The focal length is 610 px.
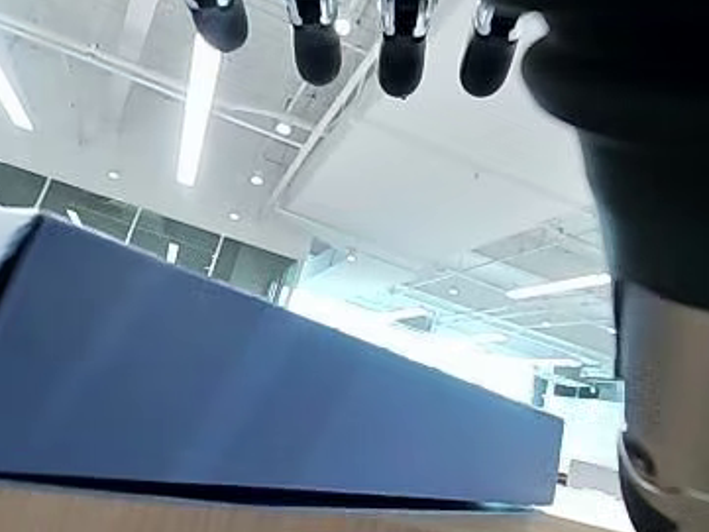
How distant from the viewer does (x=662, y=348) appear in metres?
0.07

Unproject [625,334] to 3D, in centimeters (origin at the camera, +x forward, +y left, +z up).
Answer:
(7.8, -3.4, -0.9)

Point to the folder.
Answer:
(209, 379)

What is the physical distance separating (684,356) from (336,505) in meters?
0.12

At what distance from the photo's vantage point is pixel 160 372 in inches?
4.52

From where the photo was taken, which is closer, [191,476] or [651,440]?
[651,440]

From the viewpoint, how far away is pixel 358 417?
0.16m

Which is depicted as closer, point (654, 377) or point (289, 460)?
point (654, 377)

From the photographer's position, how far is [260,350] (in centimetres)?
12.9

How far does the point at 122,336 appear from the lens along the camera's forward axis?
0.11 meters

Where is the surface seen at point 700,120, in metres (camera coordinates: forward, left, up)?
(0.055, -0.031, 0.013)

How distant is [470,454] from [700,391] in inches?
5.73

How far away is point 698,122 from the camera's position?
56 millimetres

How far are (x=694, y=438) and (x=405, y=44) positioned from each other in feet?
0.45

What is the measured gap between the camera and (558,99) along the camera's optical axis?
6.5 centimetres

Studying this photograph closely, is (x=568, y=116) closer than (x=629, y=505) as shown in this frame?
Yes

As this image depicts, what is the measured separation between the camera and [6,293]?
0.10 meters
